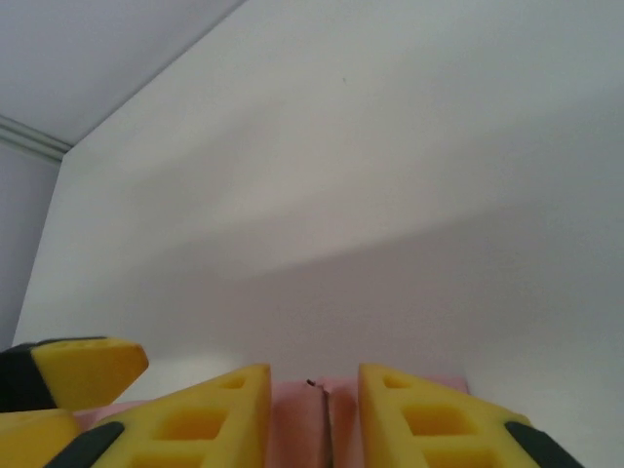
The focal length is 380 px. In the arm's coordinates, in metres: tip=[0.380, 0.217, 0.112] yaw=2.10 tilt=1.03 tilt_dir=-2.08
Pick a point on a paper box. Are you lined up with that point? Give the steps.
Paper box: pixel (317, 429)
Where the gripper would land if lowered vertically: (462, 378)
Gap right in the picture ≈ -0.009 m
Gap up in the picture ≈ -0.013 m
Picture right, in the arm's axes = (cos(yaw), sin(yaw)) = (cos(2.10), sin(2.10)) = (-0.505, 0.863)
Picture up, in the arm's axes = (-sin(yaw), cos(yaw)) = (-0.863, -0.505)
Move = gap right · picture right + gap up · picture up = -0.009 · (-0.505, 0.863) + (-0.013) · (-0.863, -0.505) = (0.016, -0.001) m
Target = tip + move = (0.380, 0.217) + (0.016, -0.001) = (0.396, 0.216) m
Distance to move = √(0.016² + (-0.001)²) = 0.016 m
Lined up (within 0.02 m)? 0.016 < 0.02, so yes
